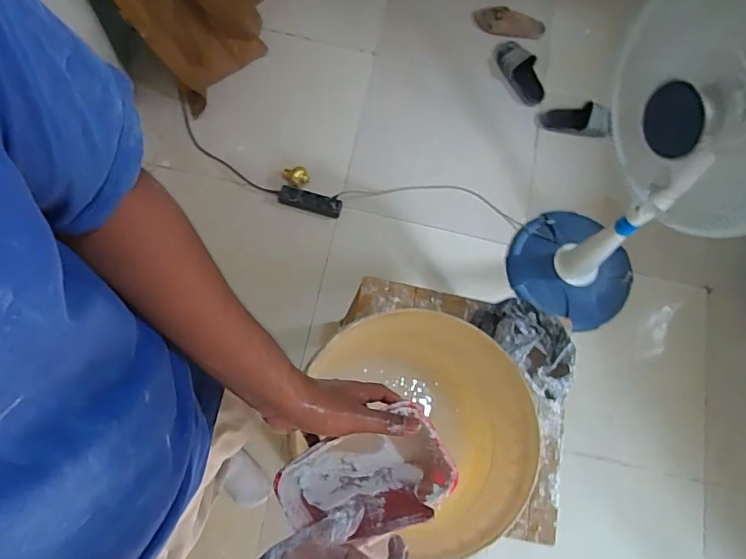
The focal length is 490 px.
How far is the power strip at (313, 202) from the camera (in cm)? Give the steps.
Endpoints: (276, 193), (341, 209)
Real size: about 21.2 cm
Apparent size = sqrt((341 - 276)^2 + (209 - 193)^2) = 67 px
Depth = focal length * real size / apparent size = 490 * 21.2 / 67 = 155.0 cm
